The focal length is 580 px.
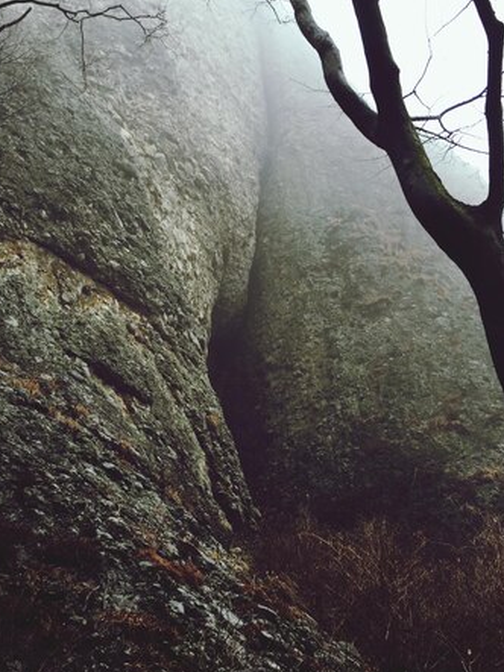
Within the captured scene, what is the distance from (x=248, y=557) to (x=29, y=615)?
3.49 meters

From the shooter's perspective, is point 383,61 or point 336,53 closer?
point 383,61

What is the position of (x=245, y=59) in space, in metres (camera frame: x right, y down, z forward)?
(-0.30, -10.04, 22.15)

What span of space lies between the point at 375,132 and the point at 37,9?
11649 mm

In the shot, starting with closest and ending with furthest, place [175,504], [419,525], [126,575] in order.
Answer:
[126,575] < [175,504] < [419,525]

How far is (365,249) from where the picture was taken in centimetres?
1423

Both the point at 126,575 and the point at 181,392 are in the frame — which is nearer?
the point at 126,575

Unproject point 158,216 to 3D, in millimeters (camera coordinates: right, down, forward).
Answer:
(-1672, -2113, 10388)

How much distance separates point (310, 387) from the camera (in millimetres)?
10677

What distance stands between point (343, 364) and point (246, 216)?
500cm

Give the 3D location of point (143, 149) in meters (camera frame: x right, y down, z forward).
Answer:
(-2.16, -3.66, 11.63)

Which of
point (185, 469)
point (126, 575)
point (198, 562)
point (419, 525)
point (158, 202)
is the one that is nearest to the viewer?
point (126, 575)

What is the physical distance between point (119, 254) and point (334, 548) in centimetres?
523

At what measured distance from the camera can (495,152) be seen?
364cm

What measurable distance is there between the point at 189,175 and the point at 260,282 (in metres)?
2.78

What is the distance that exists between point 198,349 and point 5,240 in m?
3.31

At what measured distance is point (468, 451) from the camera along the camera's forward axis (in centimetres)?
937

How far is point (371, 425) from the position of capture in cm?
990

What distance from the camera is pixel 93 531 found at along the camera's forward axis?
417 centimetres

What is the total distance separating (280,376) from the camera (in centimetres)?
1095

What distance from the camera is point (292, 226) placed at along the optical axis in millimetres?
14982

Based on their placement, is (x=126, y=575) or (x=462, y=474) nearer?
(x=126, y=575)

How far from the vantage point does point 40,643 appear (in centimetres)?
305
